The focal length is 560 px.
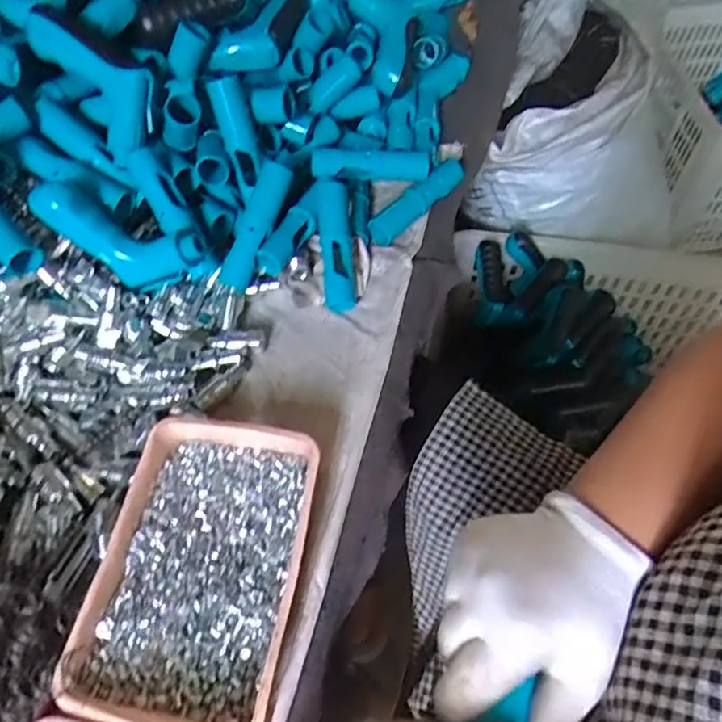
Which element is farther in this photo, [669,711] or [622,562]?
[622,562]

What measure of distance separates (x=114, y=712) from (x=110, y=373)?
10.30 inches

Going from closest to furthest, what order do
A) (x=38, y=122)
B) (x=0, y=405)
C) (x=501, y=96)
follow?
(x=0, y=405), (x=38, y=122), (x=501, y=96)

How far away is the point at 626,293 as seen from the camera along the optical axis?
38.03 inches

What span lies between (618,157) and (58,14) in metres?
0.762

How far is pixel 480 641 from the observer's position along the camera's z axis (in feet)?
0.901

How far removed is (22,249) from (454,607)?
427mm

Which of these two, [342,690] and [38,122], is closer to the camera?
[38,122]

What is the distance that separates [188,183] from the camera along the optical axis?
0.541 metres

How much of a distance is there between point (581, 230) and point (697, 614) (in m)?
0.879

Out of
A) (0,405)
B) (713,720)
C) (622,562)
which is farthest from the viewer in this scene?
(0,405)

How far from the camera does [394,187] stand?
628 mm

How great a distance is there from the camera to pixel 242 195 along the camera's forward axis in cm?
55.0

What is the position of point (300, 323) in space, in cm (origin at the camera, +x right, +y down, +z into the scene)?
(-5.8, -3.6, 54.1)

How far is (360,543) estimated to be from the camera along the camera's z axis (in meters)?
0.442

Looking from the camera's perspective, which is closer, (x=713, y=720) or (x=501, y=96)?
(x=713, y=720)

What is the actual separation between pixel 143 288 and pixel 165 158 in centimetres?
12.2

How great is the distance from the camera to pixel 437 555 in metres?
0.588

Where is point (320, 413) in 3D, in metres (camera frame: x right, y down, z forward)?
(-0.034, 0.045, 0.477)

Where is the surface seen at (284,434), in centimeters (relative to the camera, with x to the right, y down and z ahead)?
(-5.8, 5.6, 42.7)

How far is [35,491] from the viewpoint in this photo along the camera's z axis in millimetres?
434

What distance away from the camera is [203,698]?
0.361m

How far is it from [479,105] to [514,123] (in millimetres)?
61
